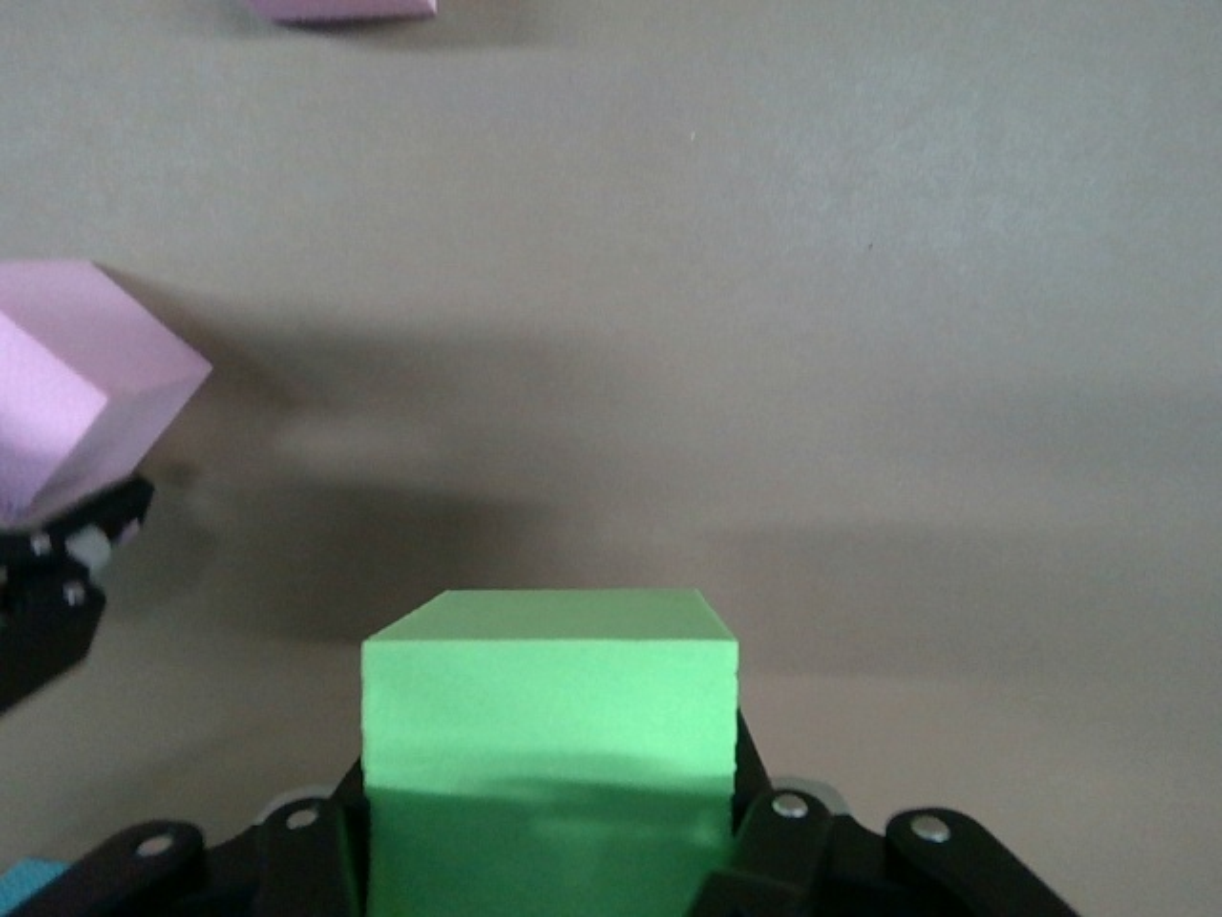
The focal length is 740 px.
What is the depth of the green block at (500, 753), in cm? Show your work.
True size ≈ 5.7 cm
Edges: (363, 753), (734, 753)
Size in the image = 734 - 363 = 371 px
Distance = focal length * true size / size in the image = 740 * 5.7 / 371 = 11.4 cm
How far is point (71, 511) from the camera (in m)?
0.230
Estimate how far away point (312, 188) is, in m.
0.264
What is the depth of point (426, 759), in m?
0.112
